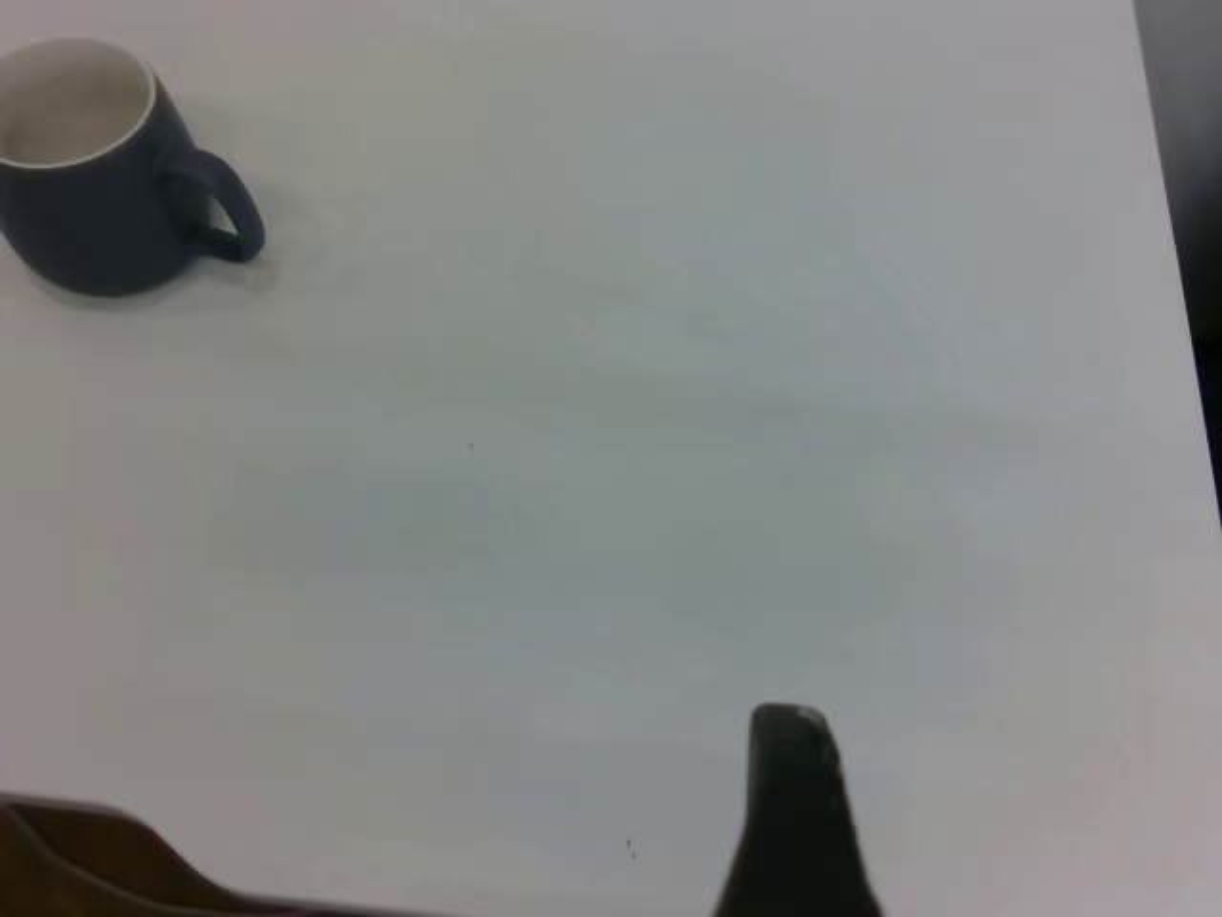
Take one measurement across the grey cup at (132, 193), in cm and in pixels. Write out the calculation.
Physical size ≈ 10.7 cm
Endpoints: (132, 54), (132, 293)
Apparent size = 293 − 54 = 239 px
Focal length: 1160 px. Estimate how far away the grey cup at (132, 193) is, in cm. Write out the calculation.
Depth = focal length × physical size ÷ apparent size = 1160 × 10.7 ÷ 239 = 51.9 cm
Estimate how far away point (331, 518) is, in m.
0.505
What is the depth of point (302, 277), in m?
0.566
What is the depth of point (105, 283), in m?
0.543
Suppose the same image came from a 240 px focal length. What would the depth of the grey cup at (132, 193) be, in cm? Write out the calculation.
Depth = focal length × physical size ÷ apparent size = 240 × 10.7 ÷ 239 = 10.7 cm
